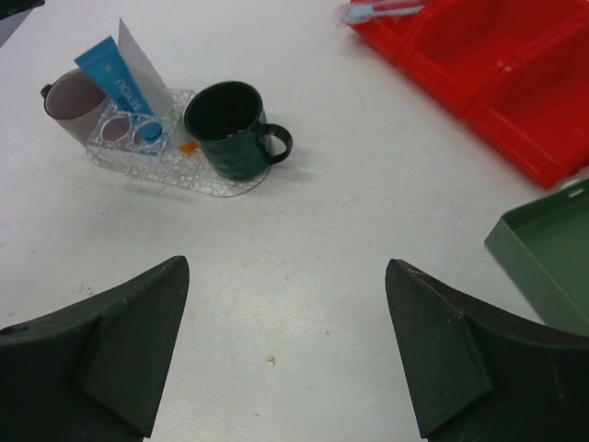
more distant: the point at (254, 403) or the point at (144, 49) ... the point at (144, 49)
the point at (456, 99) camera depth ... 42.1 cm
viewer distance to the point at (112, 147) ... 40.8 cm
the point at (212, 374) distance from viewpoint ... 35.9 cm
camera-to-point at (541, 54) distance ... 37.6 cm
